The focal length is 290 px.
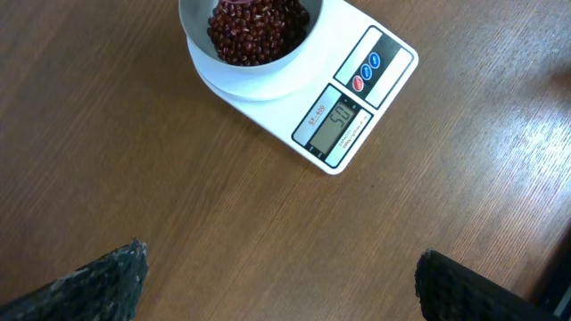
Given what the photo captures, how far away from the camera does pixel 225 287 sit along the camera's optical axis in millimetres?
303

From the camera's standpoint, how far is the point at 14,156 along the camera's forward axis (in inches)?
13.14

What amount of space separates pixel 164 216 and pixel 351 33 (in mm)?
274

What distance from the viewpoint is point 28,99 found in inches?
13.33

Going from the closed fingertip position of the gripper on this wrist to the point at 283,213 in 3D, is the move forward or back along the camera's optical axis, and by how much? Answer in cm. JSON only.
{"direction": "forward", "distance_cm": 20.9}

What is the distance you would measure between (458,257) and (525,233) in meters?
0.070

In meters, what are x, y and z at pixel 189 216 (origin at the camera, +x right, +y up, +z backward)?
(-0.104, -0.059, -0.312)

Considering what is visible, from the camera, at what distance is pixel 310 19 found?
269 mm

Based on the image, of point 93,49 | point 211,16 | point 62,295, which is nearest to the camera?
point 62,295

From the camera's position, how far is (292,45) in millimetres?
268

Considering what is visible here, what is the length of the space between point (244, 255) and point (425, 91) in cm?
25.7

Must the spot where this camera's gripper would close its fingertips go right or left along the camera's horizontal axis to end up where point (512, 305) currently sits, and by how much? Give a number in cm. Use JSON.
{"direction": "right", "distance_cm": 4.9}

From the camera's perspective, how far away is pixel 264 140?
1.025 ft

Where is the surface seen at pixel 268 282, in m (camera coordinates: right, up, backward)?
(-0.019, -0.125, -0.300)

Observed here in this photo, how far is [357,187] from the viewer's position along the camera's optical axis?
0.988 feet

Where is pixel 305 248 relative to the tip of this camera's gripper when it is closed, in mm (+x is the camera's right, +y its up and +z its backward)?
(21, -56, -205)

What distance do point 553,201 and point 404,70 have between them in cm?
19.7

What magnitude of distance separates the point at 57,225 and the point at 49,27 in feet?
0.774

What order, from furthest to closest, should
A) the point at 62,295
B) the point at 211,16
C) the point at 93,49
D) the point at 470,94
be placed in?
1. the point at 93,49
2. the point at 470,94
3. the point at 211,16
4. the point at 62,295

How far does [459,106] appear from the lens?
30.0 cm

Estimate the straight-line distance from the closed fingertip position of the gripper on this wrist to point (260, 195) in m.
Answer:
0.214

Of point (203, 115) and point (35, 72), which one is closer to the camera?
point (203, 115)

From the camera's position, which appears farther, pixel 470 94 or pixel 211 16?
pixel 470 94

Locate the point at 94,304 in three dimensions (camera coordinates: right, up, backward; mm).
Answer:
(-47, -35, -71)

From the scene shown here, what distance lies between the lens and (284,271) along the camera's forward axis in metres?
0.299

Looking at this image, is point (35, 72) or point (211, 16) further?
point (35, 72)

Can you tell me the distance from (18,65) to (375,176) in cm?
43.5
